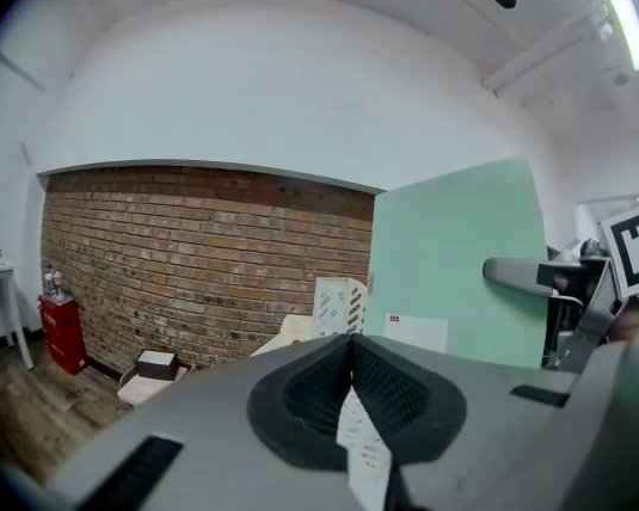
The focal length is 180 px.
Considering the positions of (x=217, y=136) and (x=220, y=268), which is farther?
(x=220, y=268)

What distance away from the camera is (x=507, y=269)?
0.122 meters

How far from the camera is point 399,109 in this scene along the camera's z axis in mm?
753

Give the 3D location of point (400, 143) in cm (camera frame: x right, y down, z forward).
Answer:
(40.3, -57.8, 76.8)

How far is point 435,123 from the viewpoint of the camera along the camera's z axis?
2.560 ft

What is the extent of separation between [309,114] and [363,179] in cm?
40.7

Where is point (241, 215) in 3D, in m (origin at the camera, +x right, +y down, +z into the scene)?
(-0.379, -0.190, 0.846)

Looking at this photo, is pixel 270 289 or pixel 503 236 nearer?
pixel 503 236

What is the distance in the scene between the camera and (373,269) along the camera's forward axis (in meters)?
0.302

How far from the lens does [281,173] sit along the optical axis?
762 millimetres

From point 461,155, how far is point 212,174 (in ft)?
4.708

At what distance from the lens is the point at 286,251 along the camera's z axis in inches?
34.63

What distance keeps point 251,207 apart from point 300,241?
29.3 cm

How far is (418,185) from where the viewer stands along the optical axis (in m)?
0.242

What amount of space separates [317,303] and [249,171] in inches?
30.53

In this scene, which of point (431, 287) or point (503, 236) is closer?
point (503, 236)

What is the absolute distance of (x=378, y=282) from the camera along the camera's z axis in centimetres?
29.2

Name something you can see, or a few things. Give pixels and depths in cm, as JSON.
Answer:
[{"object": "folder", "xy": [462, 260], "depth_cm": 17.6}]
